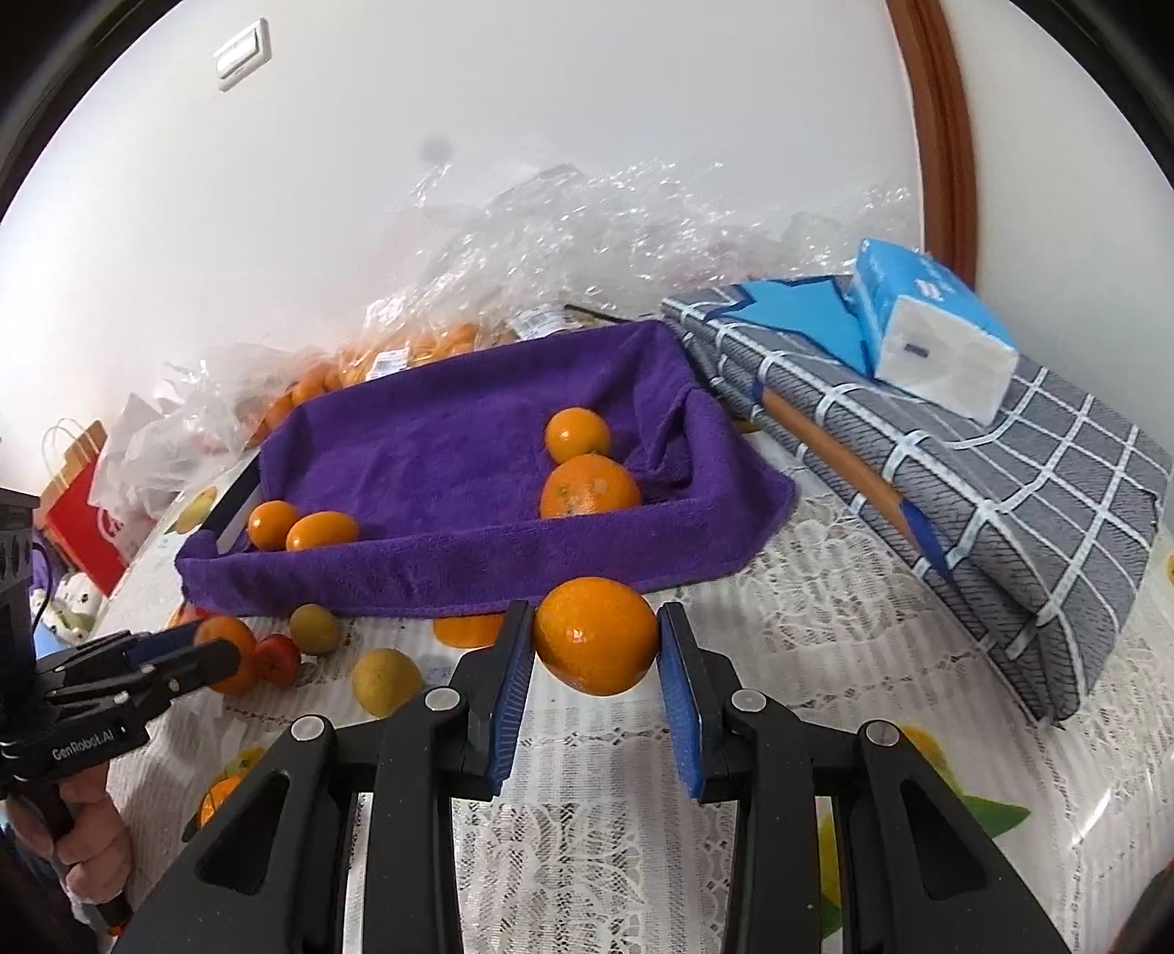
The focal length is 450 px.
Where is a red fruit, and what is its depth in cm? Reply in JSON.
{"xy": [275, 657], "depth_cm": 15.7}
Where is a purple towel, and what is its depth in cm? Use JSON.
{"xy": [434, 455], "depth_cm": 28.3}
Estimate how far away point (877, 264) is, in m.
0.225
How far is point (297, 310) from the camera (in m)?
0.449
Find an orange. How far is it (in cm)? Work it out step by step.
Location: (596, 637)
Edges: (542, 602), (648, 666)
Span in the image = √((648 − 542)² + (666 − 602)²) = 124 px
Actual span ≈ 3.1 cm
Depth = focal length × actual span / span in the image = 450 × 3.1 / 124 = 11.2 cm
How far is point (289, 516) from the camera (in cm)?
23.0
